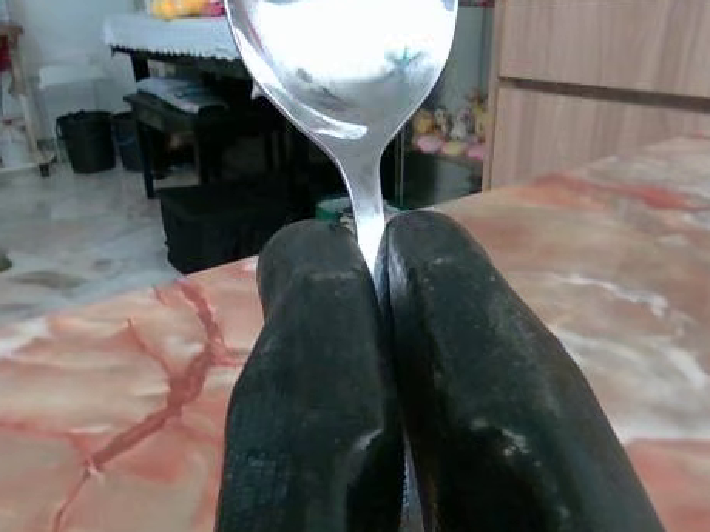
Operator: What's the range from the camera to the spot at column 554, row 104, in centimetres? No need to be exact.
Robot: 113 cm
Operator: What's the distance to the spot at column 508, row 10 from the camera position, in centimetres? No need to be exact.
Robot: 115 cm
Operator: In this image, is the spot at column 148, row 401 over 50 cm away from the camera? Answer yes or no.
Robot: no
Operator: Compare the depth of the spot at column 215, row 404 and the spot at column 701, row 352; which is closer to the camera?
Robot: the spot at column 215, row 404
Operator: What's the depth of the spot at column 161, row 463 in this frame, in centimetres? No need to be exact.
Robot: 23 cm
